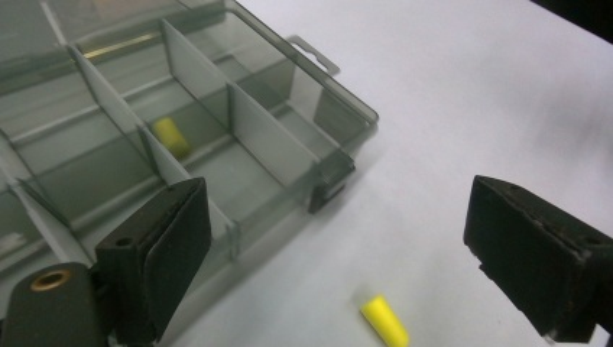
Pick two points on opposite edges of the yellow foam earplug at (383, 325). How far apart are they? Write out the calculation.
True size ~ 1.1 cm
Endpoints: (377, 330), (396, 317)
Size in pixels = sqrt((396 - 377)**2 + (330 - 317)**2) = 23 px
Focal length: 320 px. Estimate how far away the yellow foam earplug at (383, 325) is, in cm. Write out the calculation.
Distance from the camera = focal length * true size / size in pixels = 320 * 1.1 / 23 = 15.3 cm
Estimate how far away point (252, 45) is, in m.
0.210
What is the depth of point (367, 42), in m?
0.278
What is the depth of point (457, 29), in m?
0.323
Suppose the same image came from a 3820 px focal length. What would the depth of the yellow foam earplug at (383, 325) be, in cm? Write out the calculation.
Distance from the camera = focal length * true size / size in pixels = 3820 * 1.1 / 23 = 182.7 cm
